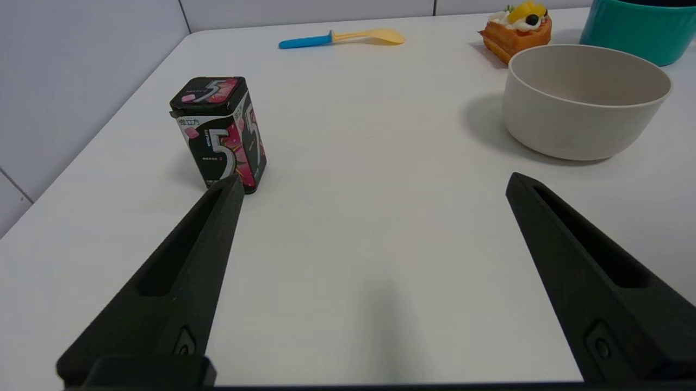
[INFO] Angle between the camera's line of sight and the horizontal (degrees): 42°
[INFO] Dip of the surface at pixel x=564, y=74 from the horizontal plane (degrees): 81°
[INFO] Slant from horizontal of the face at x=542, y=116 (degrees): 81°
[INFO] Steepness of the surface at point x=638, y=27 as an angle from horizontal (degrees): 82°
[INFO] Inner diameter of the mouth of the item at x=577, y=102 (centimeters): 10.9 centimetres
